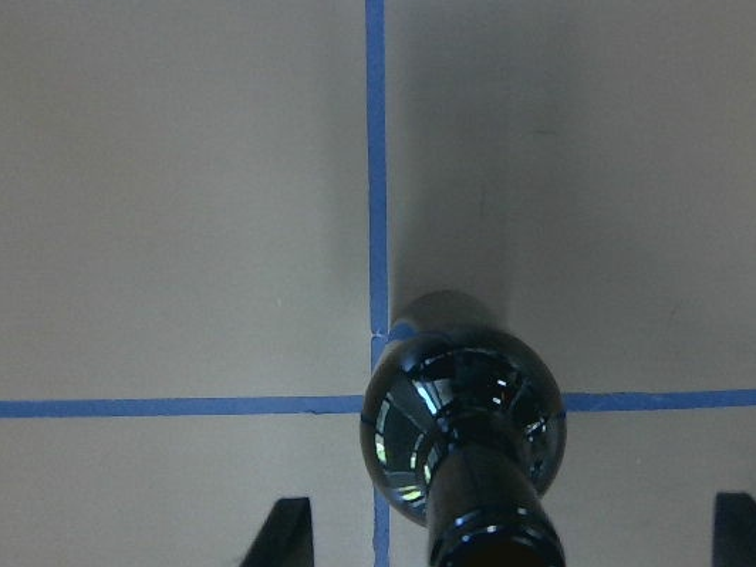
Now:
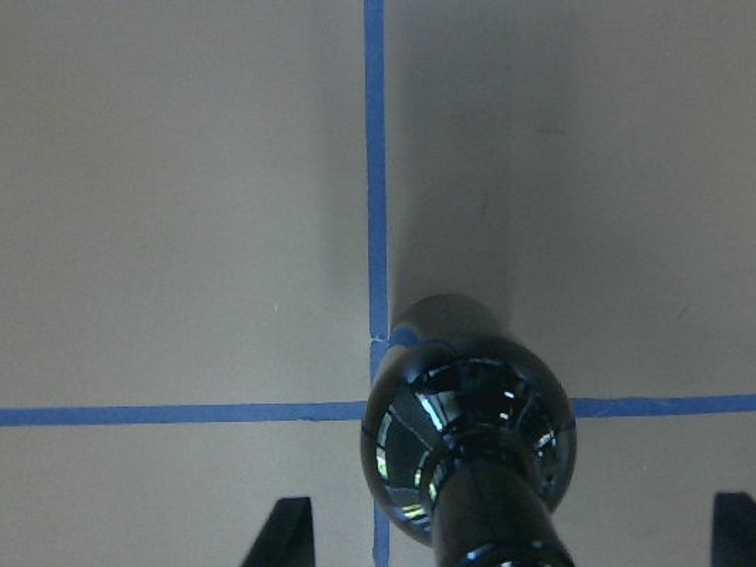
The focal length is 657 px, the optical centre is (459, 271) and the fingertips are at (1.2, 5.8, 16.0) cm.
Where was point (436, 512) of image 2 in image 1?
[431, 491]
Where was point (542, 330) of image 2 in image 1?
[538, 326]
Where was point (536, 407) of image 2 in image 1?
[528, 394]
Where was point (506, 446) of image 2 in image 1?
[498, 430]
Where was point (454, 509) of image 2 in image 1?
[445, 483]
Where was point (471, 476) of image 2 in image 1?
[463, 455]
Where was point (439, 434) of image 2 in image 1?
[434, 417]
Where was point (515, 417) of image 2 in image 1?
[507, 403]
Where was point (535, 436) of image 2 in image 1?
[525, 422]
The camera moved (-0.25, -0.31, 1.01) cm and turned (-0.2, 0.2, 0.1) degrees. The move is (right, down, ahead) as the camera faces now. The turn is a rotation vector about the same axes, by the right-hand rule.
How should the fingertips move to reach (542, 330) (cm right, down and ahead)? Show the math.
In image 1: (538, 326)
Lens distortion: small
With the camera's turn undone = (538, 326) rotated by (0.2, -0.2, -0.1) degrees = (536, 324)
Parallax in x = 536 - 542 = -6 px, too small to triangulate
Estimated depth ~ 37.0 cm
Right of the camera = (x - centre x) * depth / focal length = (542 - 459) * 37.0 / 657 = 4.7 cm
Down from the camera = (y - centre y) * depth / focal length = (330 - 271) * 37.0 / 657 = 3.3 cm
From the fingertips = (right, down, depth) - fingertips = (4.7, 3.3, 37.0) - (1.2, 5.8, 16.0) = (3.5, -2.5, 21.0) cm
Between the fingers? no
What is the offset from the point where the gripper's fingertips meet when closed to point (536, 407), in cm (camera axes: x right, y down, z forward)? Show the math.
In image 1: (528, 394)
Lens distortion: small
With the camera's turn undone = (528, 394) rotated by (0.2, -0.2, -0.1) degrees = (526, 391)
Parallax in y = 391 - 407 = -16 px
Pixels from centre = 391 - 271 = 120 px
Depth = (focal length * move down - pixels from centre * move ahead) / parallax = (657 * (-0.31) - 120 * 1.01) / (-16) = (-203.67 - 121.2) / (-16) = -324.87 / (-16) = 20.3 cm
Right of the camera = (x - centre x) * depth / focal length = (536 - 459) * 20.3 / 657 = 2.4 cm
Down from the camera = (y - centre y) * depth / focal length = (407 - 271) * 20.3 / 657 = 4.2 cm
From the fingertips = (right, down, depth) - fingertips = (2.4, 4.2, 20.3) - (1.2, 5.8, 16.0) = (1.2, -1.6, 4.3) cm
Between the fingers? no
